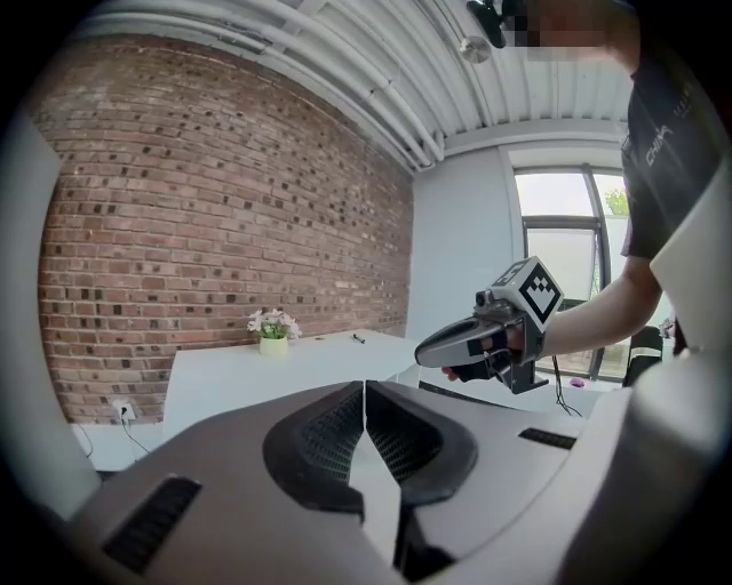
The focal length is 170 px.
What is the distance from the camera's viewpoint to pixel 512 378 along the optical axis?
0.172 meters

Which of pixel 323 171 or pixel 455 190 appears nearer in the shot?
pixel 323 171

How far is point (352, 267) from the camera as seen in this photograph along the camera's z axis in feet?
4.352

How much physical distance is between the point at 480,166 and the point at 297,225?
2.018m

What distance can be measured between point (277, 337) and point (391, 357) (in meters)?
0.574

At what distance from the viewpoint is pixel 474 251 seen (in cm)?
156.3

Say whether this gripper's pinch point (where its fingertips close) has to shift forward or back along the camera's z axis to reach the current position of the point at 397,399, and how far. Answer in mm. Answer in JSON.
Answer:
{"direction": "back", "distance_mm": 29}

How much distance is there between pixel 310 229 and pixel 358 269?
49.8 cm

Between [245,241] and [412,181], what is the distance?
209.4 centimetres

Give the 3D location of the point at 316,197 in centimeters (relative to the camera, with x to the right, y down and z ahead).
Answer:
(-32.9, -63.5, 103.5)

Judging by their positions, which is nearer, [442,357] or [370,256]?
[442,357]

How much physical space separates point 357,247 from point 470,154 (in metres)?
1.802

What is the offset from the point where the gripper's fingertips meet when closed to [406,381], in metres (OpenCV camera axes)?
(0.268, 0.548, 0.981)

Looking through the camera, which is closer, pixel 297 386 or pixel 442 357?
pixel 442 357

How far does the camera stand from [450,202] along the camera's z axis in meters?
1.709

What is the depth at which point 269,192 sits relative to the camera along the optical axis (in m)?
0.813

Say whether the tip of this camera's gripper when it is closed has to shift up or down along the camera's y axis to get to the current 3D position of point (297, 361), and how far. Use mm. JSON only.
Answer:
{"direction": "down", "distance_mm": 249}

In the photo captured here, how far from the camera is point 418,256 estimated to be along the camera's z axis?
77.23 inches

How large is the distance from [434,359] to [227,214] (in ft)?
3.332

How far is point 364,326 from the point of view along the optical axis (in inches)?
57.91

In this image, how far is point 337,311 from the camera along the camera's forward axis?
4.095ft

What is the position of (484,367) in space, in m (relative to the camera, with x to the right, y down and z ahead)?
(0.176, 0.111, 0.217)

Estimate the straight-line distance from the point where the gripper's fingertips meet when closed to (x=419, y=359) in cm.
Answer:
11.2

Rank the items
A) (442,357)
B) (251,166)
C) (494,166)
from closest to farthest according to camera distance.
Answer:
(442,357) → (251,166) → (494,166)

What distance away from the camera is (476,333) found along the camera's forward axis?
0.183 metres

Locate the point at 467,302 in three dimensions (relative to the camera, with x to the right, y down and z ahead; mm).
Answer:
(1017, 93, 1600)

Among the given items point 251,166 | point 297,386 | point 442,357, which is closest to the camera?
point 442,357
